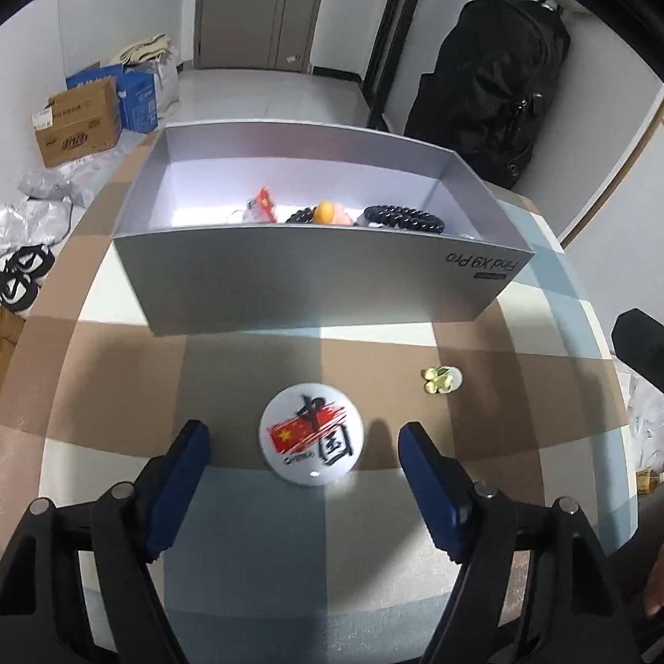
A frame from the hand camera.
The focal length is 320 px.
the black backpack @ [466, 116] is the destination; in depth from the camera, the round white badge goes farther
The way the grey box @ [202, 270] must go, vertically in the frame, to land at the black backpack @ [466, 116] is up.
The vertical direction in the picture that takes the grey box @ [202, 270] to the round white badge is down.
the depth move for the grey box @ [202, 270] to reach the black backpack @ [466, 116], relative to the camera, is farther
The side of the image the grey box @ [202, 270] must move toward to reach the round white badge is the right.
